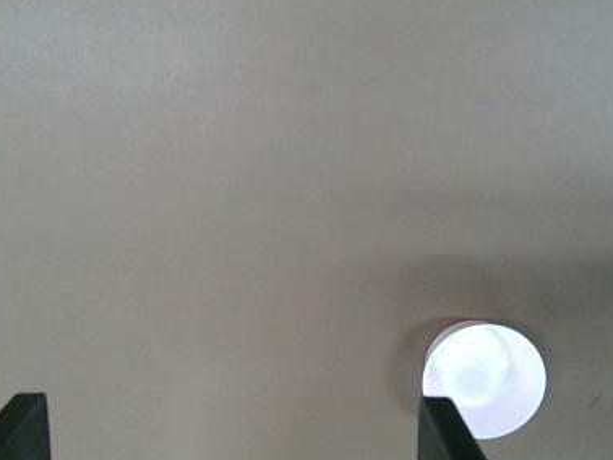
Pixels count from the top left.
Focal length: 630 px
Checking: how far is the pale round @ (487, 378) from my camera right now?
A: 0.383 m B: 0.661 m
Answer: B
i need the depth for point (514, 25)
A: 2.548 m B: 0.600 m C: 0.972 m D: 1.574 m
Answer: B
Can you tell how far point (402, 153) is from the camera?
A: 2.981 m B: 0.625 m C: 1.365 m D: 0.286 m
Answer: B
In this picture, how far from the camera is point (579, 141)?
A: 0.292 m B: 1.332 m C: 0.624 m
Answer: C
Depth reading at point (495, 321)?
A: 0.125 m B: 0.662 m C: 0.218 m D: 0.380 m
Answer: B
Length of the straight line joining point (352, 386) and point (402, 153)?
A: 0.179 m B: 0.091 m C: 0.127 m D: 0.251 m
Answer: D
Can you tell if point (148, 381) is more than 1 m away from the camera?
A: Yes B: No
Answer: B
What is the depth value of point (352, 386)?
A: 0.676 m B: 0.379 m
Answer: A
